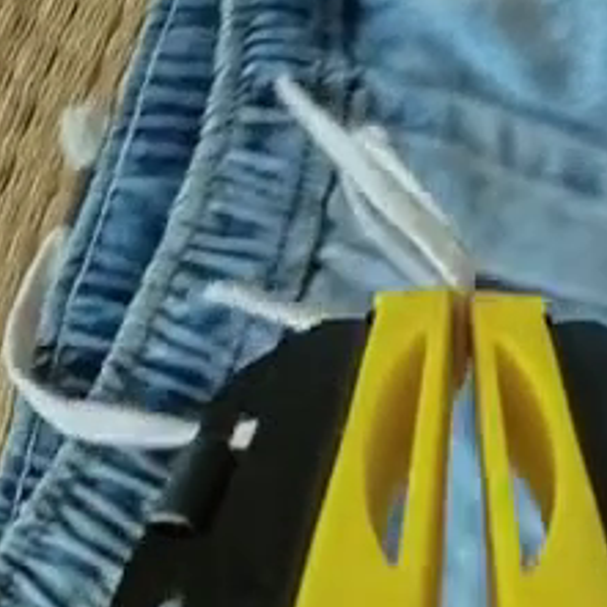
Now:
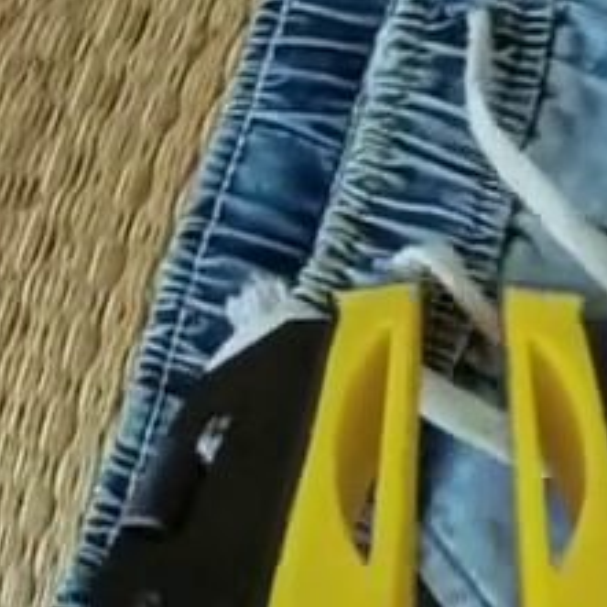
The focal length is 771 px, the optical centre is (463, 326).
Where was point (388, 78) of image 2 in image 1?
[209, 143]
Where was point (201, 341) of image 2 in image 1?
[76, 368]
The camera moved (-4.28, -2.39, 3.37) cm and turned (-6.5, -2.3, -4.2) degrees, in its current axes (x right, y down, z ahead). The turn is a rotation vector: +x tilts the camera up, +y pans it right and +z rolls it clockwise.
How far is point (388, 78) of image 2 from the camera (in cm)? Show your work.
Match in image 1: (209, 143)
Lens distortion: too large to triangulate
Depth by eye ~ 19.1 cm
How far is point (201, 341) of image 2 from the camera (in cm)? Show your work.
Match in image 1: (76, 368)
Lens distortion: too large to triangulate
Depth by eye ~ 18.6 cm
